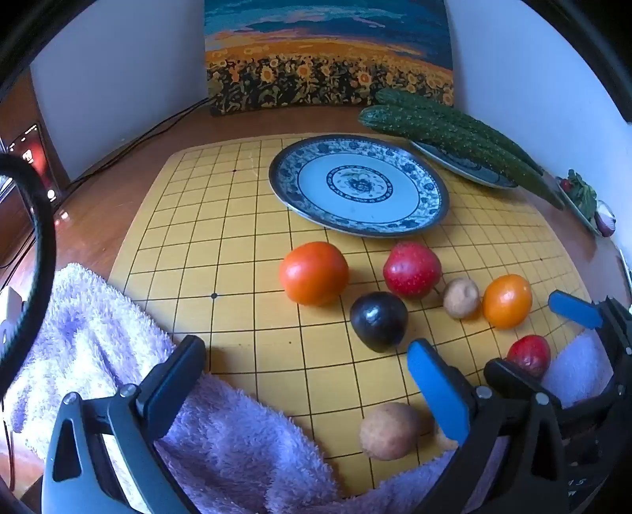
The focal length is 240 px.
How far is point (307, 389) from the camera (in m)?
0.102
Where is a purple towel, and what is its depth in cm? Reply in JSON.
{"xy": [237, 447], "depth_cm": 7.7}
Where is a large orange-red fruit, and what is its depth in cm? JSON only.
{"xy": [314, 273], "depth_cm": 10.8}
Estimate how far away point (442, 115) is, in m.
0.235
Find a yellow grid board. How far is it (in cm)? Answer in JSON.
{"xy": [245, 237], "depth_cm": 15.7}
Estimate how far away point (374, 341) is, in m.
0.100
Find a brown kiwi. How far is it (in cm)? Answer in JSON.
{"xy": [389, 431], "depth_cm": 7.1}
